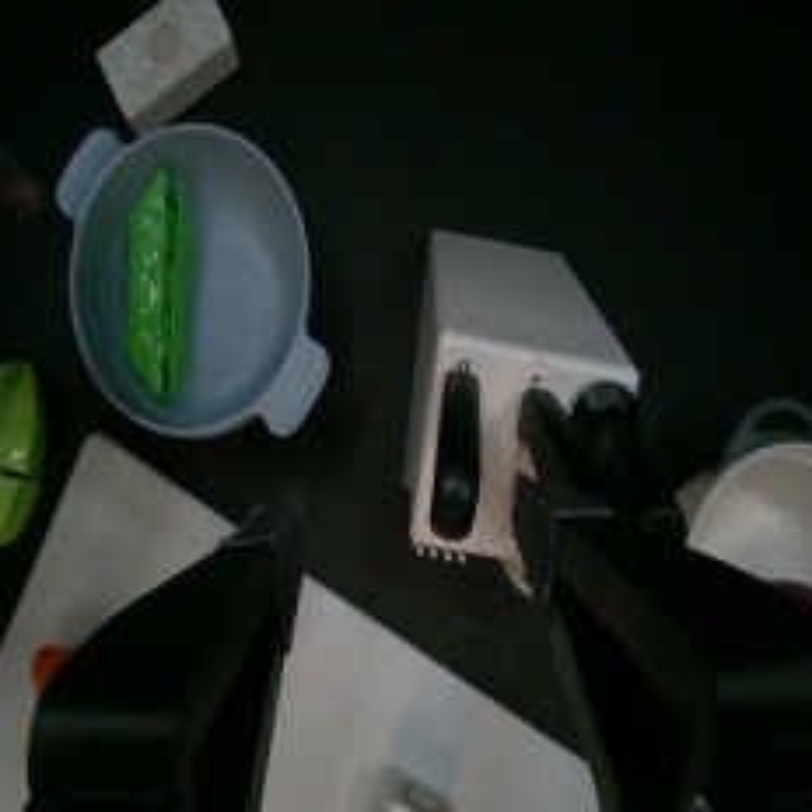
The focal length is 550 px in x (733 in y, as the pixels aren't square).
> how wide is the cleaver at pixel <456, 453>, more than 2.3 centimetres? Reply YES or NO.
NO
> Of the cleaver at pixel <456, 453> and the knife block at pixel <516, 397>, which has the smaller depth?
cleaver
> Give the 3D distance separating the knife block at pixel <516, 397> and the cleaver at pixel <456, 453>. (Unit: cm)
5.1
